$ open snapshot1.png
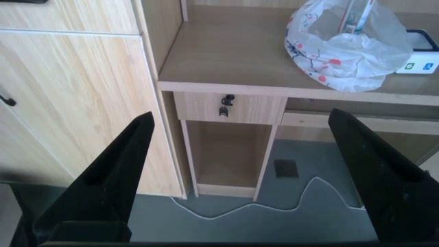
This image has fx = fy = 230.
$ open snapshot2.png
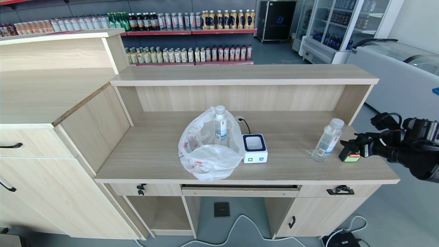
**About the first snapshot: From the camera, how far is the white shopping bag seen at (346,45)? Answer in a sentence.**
It's about 19.9 inches away.

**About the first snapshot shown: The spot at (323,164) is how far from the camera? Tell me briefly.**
Approximately 46.0 inches.

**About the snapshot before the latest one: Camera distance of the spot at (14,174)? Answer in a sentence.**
It's about 38.9 inches away.

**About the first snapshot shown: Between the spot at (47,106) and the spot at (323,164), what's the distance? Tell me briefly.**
Straight line: 46.4 inches.

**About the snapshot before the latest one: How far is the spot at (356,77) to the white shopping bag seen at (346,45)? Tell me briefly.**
Straight line: 3.0 inches.

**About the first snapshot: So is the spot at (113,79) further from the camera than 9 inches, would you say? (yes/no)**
yes

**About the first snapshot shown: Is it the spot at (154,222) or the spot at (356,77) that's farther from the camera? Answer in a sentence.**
I think the spot at (154,222).

